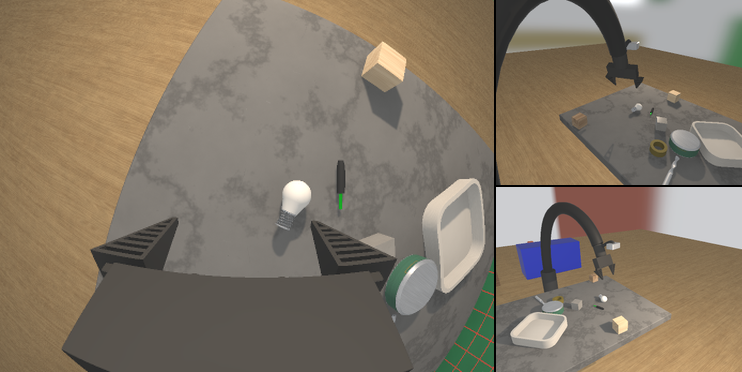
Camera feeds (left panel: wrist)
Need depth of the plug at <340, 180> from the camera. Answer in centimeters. The depth is 23.8 cm.
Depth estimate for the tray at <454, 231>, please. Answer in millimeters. Around 259 mm.
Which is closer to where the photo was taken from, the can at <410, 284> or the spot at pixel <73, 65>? The can at <410, 284>, by the look of it.
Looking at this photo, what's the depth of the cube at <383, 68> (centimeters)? The cube at <383, 68> sits about 20.8 cm away.
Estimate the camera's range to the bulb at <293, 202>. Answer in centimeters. I'd say 21.7 cm.
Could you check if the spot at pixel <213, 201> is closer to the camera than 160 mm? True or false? False.
